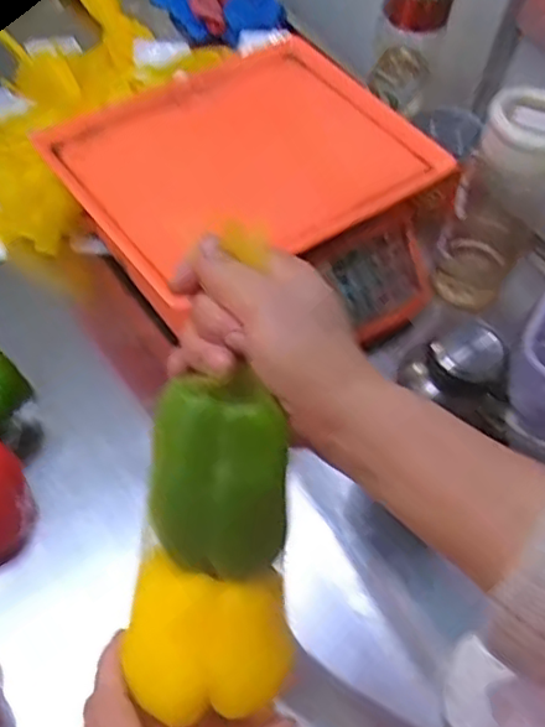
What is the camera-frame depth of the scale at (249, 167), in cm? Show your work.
Edges: (43, 159), (455, 159)
Physical span across the view ≈ 38.2 cm
Span in the image = 455 - 43 = 412 px
Focal length ≈ 720 px
Distance = focal length · physical span / span in the image = 720 · 38.2 / 412 = 66.8 cm
